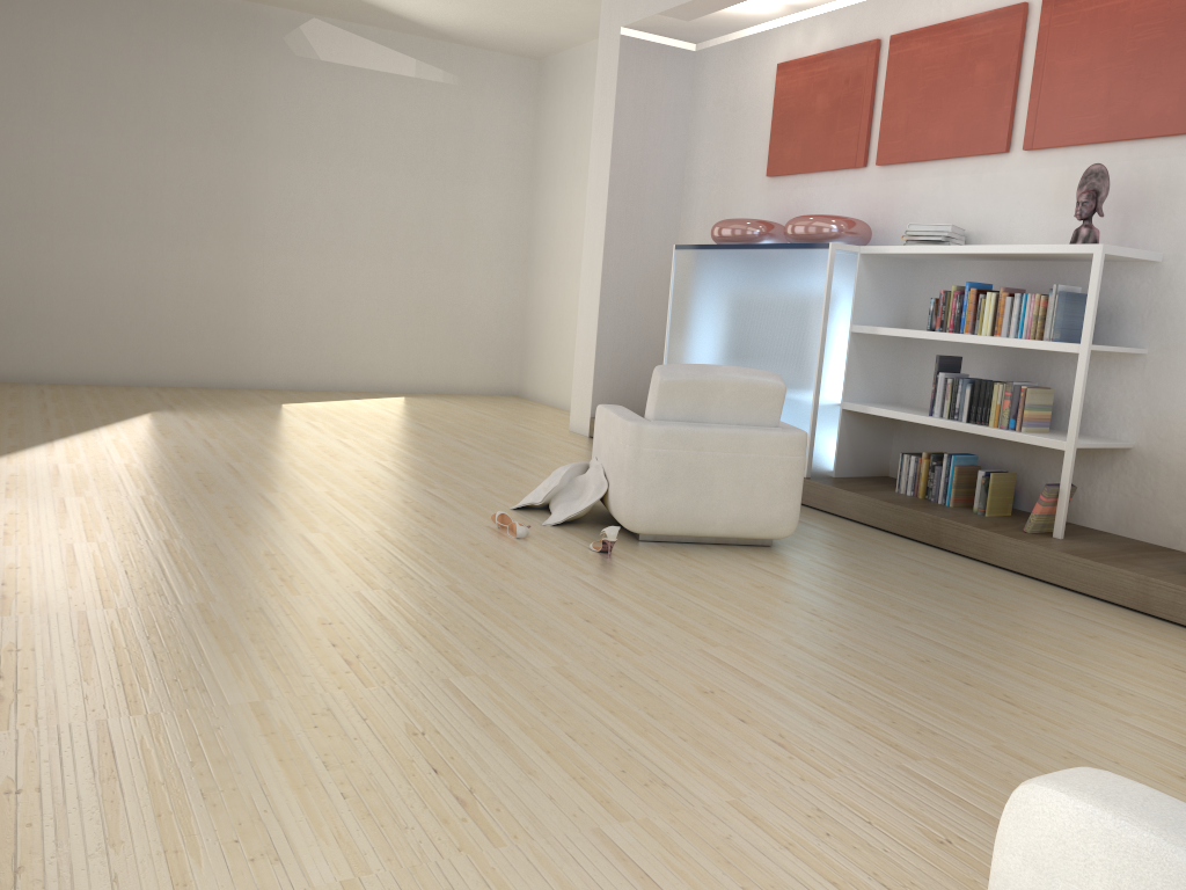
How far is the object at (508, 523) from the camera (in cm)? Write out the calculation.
Opposite edges: (492, 515), (526, 536)
Actual span ~ 19.1 cm
Span in pixels = sqrt((526 - 492)**2 + (536 - 515)**2) = 40 px
Focal length ~ 1030 px
Depth = focal length * actual span / span in pixels = 1030 * 19.1 / 40 = 491.8 cm
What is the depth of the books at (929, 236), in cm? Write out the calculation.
Opposite edges: (902, 235), (965, 238)
Actual span ~ 35.7 cm
Span in pixels = sqrt((965 - 902)**2 + (238 - 235)**2) = 63 px
Depth = focal length * actual span / span in pixels = 1030 * 35.7 / 63 = 583.7 cm
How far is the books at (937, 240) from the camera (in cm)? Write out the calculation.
Opposite edges: (902, 239), (965, 240)
Actual span ~ 35.8 cm
Span in pixels = sqrt((965 - 902)**2 + (240 - 239)**2) = 63 px
Depth = focal length * actual span / span in pixels = 1030 * 35.8 / 63 = 585.3 cm
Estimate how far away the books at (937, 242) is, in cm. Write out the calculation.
Opposite edges: (904, 241), (962, 242)
Actual span ~ 33.6 cm
Span in pixels = sqrt((962 - 904)**2 + (242 - 241)**2) = 58 px
Depth = focal length * actual span / span in pixels = 1030 * 33.6 / 58 = 596.7 cm
